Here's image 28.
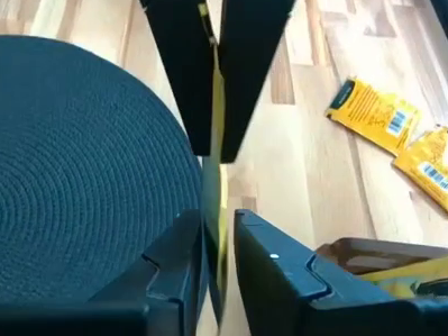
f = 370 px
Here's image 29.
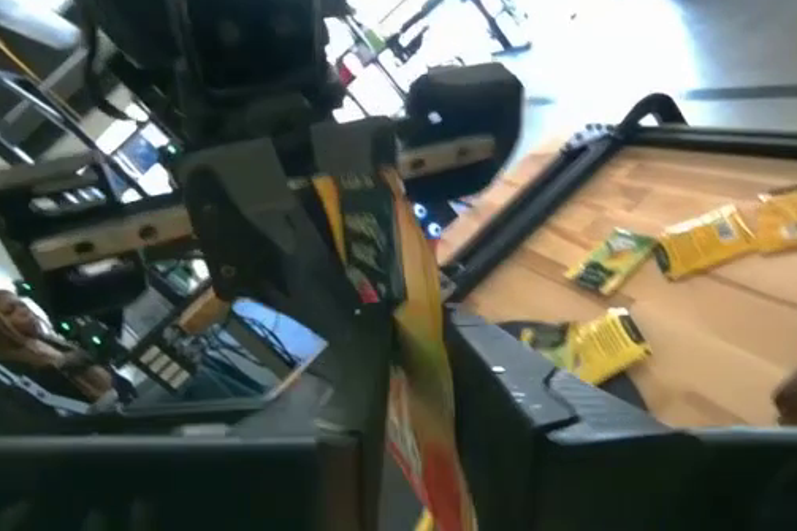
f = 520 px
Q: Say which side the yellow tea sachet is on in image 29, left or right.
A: Right
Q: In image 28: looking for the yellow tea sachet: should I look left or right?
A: Right
